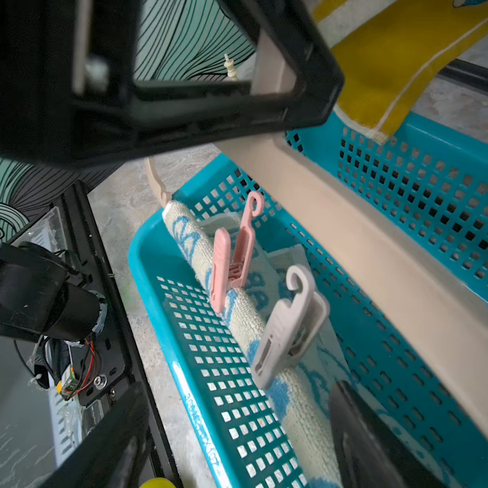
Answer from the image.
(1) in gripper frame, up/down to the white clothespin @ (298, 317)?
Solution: 13 mm up in the wrist view.
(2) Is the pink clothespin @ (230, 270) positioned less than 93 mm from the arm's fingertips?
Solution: yes
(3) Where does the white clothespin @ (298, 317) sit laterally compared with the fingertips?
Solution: For the white clothespin @ (298, 317): 25 mm right.
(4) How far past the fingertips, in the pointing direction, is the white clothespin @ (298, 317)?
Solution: That'd be 24 mm.
